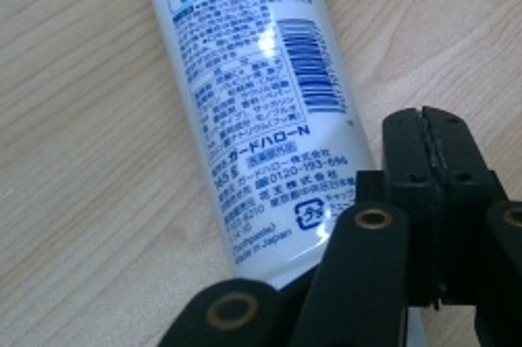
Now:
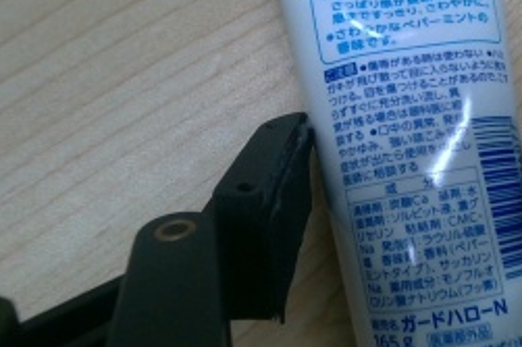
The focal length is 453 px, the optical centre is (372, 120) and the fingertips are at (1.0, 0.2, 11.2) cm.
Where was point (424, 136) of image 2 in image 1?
[241, 35]
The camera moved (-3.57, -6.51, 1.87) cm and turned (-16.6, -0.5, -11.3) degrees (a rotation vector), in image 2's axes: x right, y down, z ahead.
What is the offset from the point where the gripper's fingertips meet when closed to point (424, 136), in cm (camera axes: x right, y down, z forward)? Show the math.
Same point in image 1: (241, 35)
Lens distortion: small
Without the rotation = (241, 35) rotated by (16.6, 0.5, 11.3) degrees = (266, -140)
Disparity in y = -140 - 136 = -276 px
Pixels from centre = -140 - 120 = -260 px
Depth = (focal length × move down - pixels from centre × move ahead) / disparity = (453 × (-6.51) - (-260) × 1.87) / (-276) = (-2949.03 - (-486.2)) / (-276) = -2462.83 / (-276) = 8.9 cm
Right of the camera = (x - centre x) × depth / focal length = (424 - 372) × 8.9 / 453 = 1.0 cm
Down from the camera = (y - centre y) × depth / focal length = (136 - 120) × 8.9 / 453 = 0.3 cm
Offset = (right, down, depth) - fingertips = (1.0, 0.3, 8.9) - (1.0, 0.2, 11.2) = (0.0, 0.1, -2.3) cm
Between the fingers? yes
